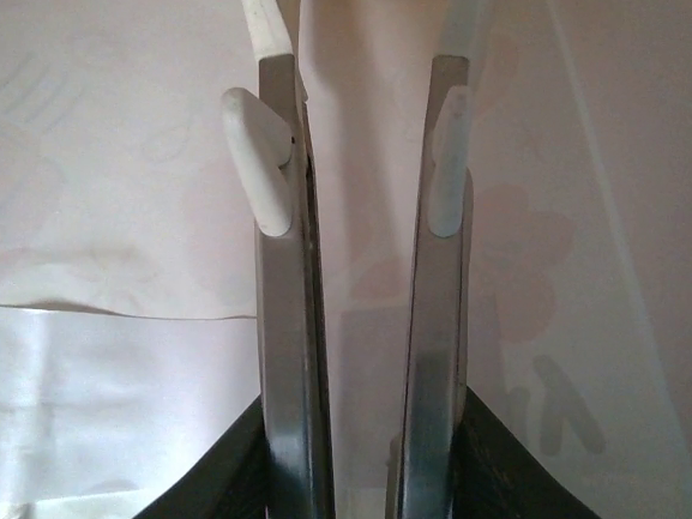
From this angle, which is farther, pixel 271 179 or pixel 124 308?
pixel 124 308

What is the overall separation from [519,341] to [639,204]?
0.082m

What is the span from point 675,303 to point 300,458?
0.657 ft

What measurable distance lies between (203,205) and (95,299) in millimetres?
49

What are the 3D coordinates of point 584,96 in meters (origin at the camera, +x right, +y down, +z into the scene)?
(0.103, -0.071, 0.198)

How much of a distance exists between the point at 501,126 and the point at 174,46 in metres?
0.131

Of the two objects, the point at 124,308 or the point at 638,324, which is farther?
the point at 638,324

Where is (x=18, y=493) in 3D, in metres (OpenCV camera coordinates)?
(-0.111, 0.079, 0.162)

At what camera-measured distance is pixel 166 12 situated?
172 millimetres

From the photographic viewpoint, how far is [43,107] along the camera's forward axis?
16.5cm

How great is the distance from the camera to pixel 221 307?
0.568 feet

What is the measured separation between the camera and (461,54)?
0.089 m

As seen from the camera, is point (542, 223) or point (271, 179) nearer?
point (271, 179)

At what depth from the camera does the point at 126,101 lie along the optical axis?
169 millimetres

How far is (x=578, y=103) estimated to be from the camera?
19.7 cm

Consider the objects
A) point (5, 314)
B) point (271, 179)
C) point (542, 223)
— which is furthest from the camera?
point (542, 223)

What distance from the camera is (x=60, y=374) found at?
0.540 ft

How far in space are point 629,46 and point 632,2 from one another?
20mm

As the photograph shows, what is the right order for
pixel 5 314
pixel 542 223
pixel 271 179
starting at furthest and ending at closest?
pixel 542 223
pixel 5 314
pixel 271 179

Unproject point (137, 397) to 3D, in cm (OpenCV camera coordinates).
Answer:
(-7.4, 4.9, 16.8)

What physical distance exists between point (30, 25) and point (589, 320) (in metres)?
0.242

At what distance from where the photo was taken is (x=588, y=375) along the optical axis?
196 millimetres

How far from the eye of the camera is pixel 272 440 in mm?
75
